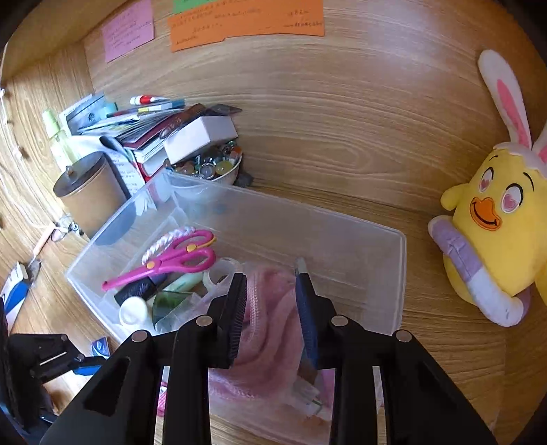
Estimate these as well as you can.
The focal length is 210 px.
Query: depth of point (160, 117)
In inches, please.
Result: 8.9
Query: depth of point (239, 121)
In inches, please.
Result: 10.7
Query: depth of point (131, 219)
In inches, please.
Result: 7.6
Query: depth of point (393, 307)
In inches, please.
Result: 4.5
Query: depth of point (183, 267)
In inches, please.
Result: 7.1
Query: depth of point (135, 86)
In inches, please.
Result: 10.3
